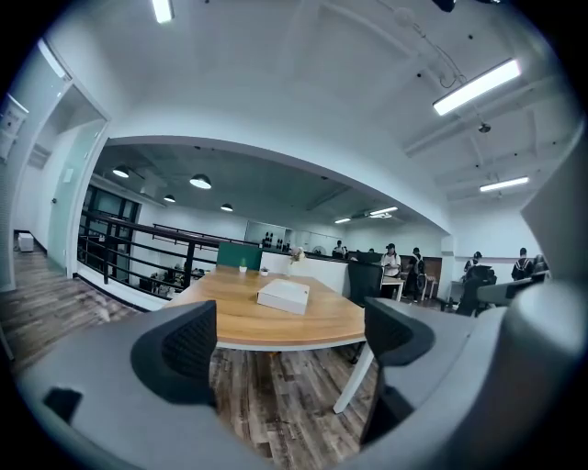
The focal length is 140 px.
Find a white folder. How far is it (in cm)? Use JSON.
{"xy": [285, 294], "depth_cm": 67.4}
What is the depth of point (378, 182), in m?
1.966
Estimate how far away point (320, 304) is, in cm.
75.6
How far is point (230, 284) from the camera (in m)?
0.815
